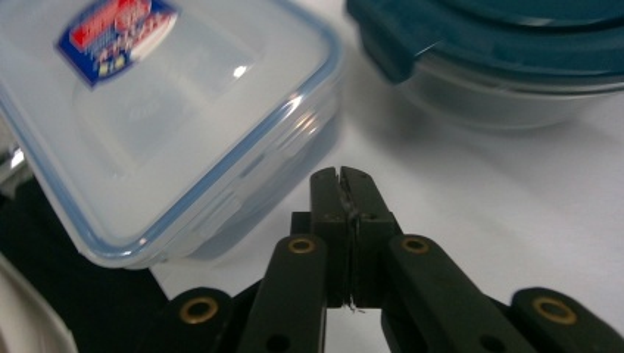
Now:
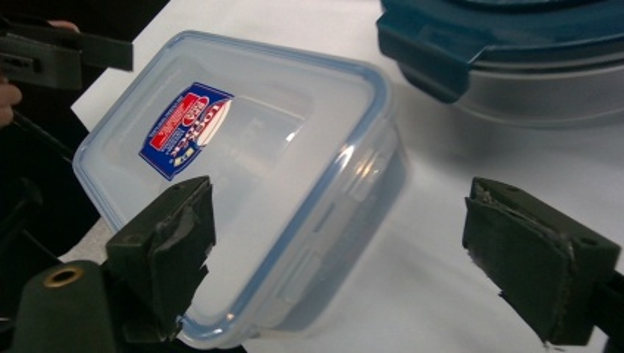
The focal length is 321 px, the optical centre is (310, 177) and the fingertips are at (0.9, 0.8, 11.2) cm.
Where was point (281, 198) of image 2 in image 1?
[216, 135]
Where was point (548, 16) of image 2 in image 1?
[493, 32]
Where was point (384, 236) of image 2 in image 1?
[303, 190]
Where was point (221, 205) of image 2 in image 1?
[150, 128]
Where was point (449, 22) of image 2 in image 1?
[413, 6]
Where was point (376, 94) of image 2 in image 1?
[330, 55]
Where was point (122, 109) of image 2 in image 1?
out of view
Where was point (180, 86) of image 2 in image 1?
out of view
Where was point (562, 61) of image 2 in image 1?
[490, 77]
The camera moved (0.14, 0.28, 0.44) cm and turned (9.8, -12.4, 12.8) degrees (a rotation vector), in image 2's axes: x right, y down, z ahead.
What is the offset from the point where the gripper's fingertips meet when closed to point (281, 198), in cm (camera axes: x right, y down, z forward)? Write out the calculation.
In image 1: (216, 135)
Lens distortion: small
Without the rotation = (216, 135) rotated by (-9.8, 12.4, -12.8) degrees = (287, 204)
Parallax in x = 287 - 281 = 6 px, too small to triangulate
Depth by eye ≈ 11.6 cm
Right of the camera = (x - centre x) × depth / focal length = (281 - 310) × 11.6 / 321 = -1.0 cm
Down from the camera = (y - centre y) × depth / focal length = (198 - 177) × 11.6 / 321 = 0.8 cm
From the fingertips = (right, down, depth) - fingertips = (-1.0, 0.8, 11.6) - (0.9, 0.8, 11.2) = (-1.9, 0.0, 0.4) cm
Between the fingers? yes
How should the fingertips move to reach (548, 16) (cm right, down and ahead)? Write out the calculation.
In image 1: (493, 32)
Lens distortion: small
Without the rotation = (493, 32) rotated by (-9.8, 12.4, -12.8) degrees = (544, 31)
Parallax in y = 31 - 16 = 15 px
Pixels from centre = 31 - 177 = -146 px
Depth = (focal length × move down - pixels from centre × move ahead) / parallax = (321 × 0.28 - (-146) × 0.44) / 15 = (89.88 - (-64.24)) / 15 = 154.12 / 15 = 10.3 cm
Right of the camera = (x - centre x) × depth / focal length = (548 - 310) × 10.3 / 321 = 7.6 cm
Down from the camera = (y - centre y) × depth / focal length = (16 - 177) × 10.3 / 321 = -5.2 cm
From the fingertips = (right, down, depth) - fingertips = (7.6, -5.2, 10.3) - (0.9, 0.8, 11.2) = (6.7, -6.0, -0.9) cm
Between the fingers? no
